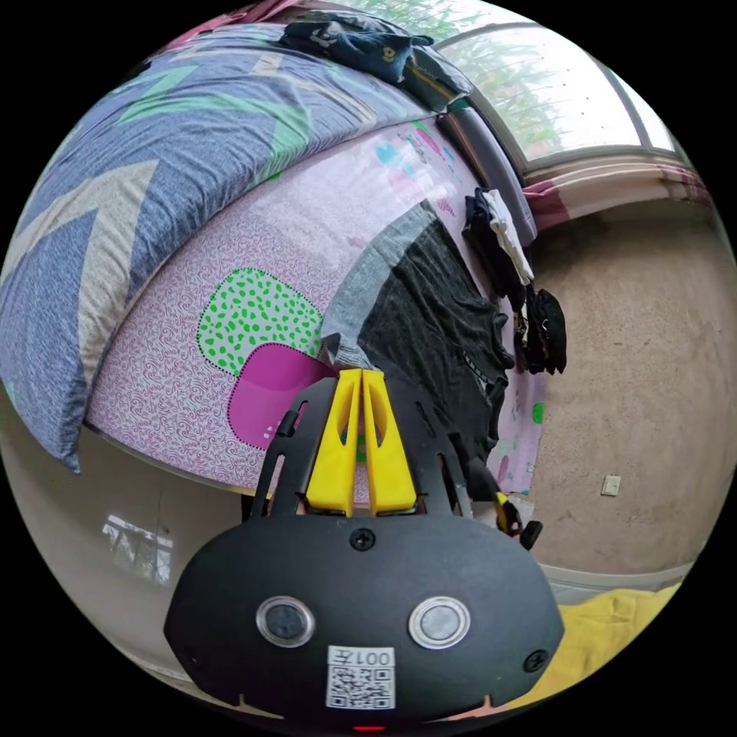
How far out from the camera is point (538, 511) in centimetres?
76.8

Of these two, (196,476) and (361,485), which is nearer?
(196,476)

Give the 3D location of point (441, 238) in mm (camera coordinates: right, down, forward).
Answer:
(163, -316, 429)

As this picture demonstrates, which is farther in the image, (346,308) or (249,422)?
(346,308)

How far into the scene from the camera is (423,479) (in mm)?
68

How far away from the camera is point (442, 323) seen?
0.407 m

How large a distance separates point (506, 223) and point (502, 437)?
0.721m

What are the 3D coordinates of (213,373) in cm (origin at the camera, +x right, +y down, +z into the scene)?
(-14.9, -0.1, 17.1)

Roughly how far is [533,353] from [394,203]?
84.6 centimetres

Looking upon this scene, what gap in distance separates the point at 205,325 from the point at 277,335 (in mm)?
76

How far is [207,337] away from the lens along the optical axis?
16.8cm

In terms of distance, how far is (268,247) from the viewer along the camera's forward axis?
20.4cm

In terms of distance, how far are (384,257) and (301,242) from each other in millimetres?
137

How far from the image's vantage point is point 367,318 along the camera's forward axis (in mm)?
285

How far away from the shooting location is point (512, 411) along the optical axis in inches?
31.17

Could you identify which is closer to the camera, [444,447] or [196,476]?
[444,447]

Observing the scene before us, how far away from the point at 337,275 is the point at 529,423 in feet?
3.994

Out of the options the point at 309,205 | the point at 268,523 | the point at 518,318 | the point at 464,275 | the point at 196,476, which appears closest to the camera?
the point at 268,523

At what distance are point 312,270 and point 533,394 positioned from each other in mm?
1301

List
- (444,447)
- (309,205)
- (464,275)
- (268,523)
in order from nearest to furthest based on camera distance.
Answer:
(268,523)
(444,447)
(309,205)
(464,275)

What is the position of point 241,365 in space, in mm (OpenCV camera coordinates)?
(-127, -9, 190)

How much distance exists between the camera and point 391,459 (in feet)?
0.245

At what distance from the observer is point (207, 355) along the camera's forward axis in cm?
16.8
